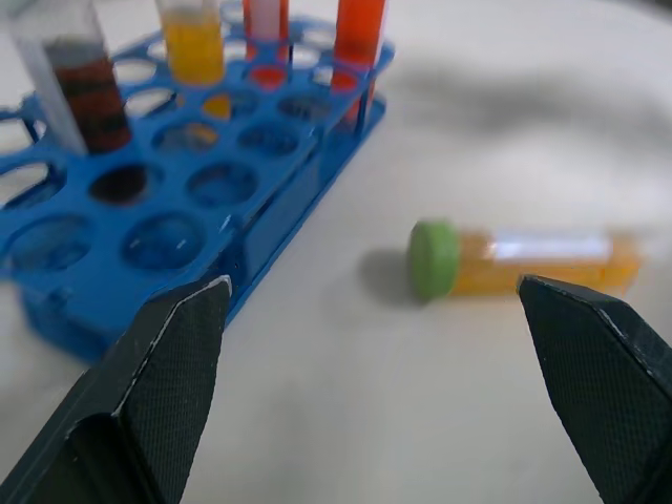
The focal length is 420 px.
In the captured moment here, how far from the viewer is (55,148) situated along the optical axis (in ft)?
0.586

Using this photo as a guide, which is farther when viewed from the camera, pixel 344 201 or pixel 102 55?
pixel 344 201

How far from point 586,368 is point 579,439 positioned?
0.56 inches

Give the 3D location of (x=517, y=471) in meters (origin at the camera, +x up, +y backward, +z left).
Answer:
(-0.067, -0.126, -0.056)

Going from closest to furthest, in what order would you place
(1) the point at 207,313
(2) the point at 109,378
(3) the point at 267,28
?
(2) the point at 109,378, (1) the point at 207,313, (3) the point at 267,28

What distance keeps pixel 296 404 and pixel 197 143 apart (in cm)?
13.3

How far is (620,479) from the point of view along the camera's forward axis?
0.065 meters

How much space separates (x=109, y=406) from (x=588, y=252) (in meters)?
0.203

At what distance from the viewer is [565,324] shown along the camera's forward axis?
8.1cm

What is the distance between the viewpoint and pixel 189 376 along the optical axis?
7.5 centimetres

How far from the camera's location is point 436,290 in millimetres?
185

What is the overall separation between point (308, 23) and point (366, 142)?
0.094m

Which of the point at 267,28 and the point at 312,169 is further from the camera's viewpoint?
the point at 267,28

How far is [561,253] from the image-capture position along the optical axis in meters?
0.191

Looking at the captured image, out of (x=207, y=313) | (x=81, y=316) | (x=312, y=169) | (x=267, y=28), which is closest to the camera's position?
(x=207, y=313)

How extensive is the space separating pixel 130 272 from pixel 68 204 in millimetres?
46

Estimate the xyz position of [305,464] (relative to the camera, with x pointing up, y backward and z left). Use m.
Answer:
(-0.070, -0.136, 0.010)

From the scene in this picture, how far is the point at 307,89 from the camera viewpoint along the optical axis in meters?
0.230

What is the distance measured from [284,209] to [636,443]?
0.526 feet

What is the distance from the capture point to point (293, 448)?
13.9 cm

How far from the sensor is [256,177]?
0.177m

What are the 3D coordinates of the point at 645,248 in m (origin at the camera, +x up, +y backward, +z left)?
(0.002, -0.219, -0.165)
